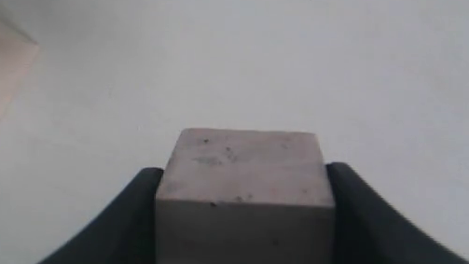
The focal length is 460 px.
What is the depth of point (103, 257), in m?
0.076
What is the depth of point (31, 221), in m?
0.233
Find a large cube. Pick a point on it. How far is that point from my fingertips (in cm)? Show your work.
Where the fingertips would meet: pixel (243, 201), depth ≈ 12.0 cm
Large cube: pixel (244, 198), depth ≈ 9.5 cm
Ahead = object depth - fingertip depth = 9.5 - 12.0 = -2.5 cm
Right of the fingertips ≈ 0.0 cm
Down from the fingertips ≈ -0.8 cm
Straight-line distance = √(ahead² + right² + down²) = √((-2.5)² + 0.0² + (-0.8)²) = 2.6 cm
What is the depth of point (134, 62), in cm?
23.4
